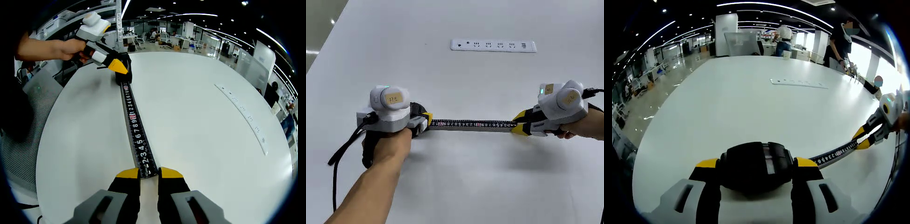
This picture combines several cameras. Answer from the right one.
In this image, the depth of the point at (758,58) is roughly 72.7 centimeters.
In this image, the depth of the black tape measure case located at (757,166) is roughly 6.9 centimeters.
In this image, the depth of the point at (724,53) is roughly 449.5 centimeters.
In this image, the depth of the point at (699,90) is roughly 33.1 centimeters.
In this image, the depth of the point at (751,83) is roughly 36.6 centimeters.
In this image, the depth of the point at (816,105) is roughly 28.5 centimeters.
